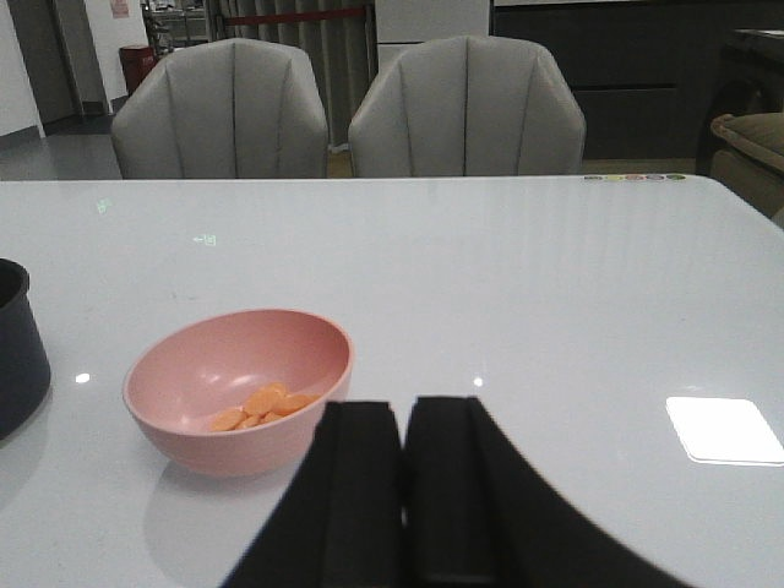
<question>Relative to the hand, does the bowl at 200,373 fall on the left or right?</question>
<answer>left</answer>
<question>How far is the bowl at 200,373 in front of your fingers, counting only the gripper's forward direction (metres)? Just the number.</question>
<answer>0.263</answer>
